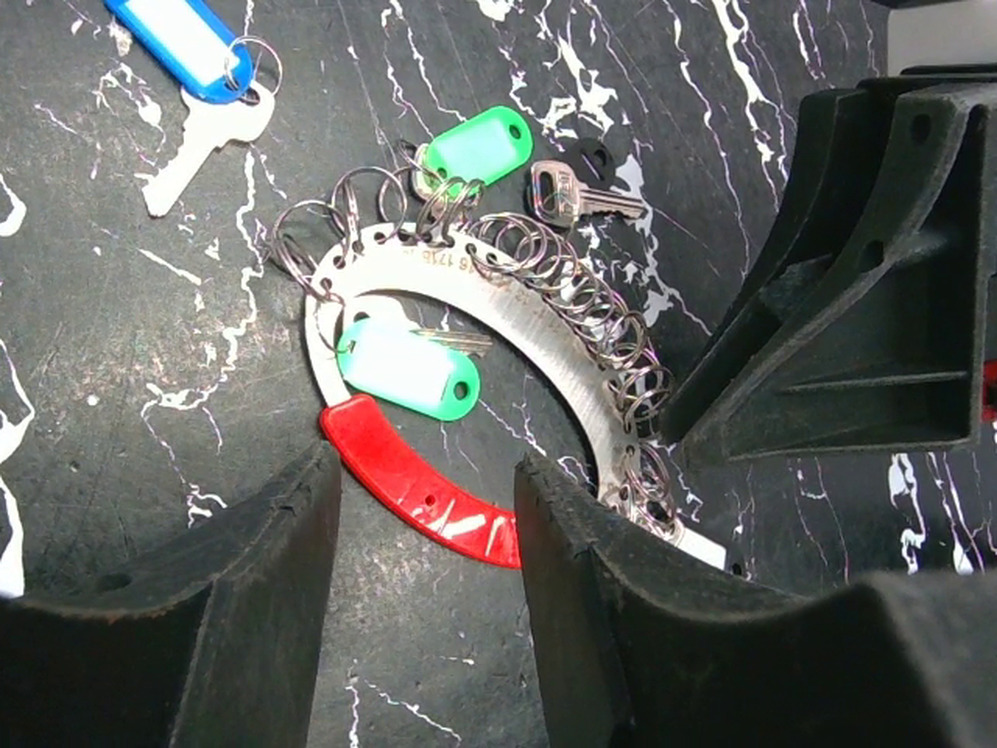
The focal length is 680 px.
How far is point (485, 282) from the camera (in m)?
0.225
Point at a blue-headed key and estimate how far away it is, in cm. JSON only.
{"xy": [173, 39], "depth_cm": 18.8}
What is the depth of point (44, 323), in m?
0.168
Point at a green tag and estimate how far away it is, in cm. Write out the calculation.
Location: (407, 370)
Edge pixels: (396, 402), (420, 336)
Apparent size = sqrt((420 - 396)^2 + (402 - 336)^2) = 70 px
Actual size ≈ 2.2 cm
Depth = focal length * actual size / apparent size = 680 * 2.2 / 70 = 21.4 cm
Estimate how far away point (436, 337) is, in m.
0.216
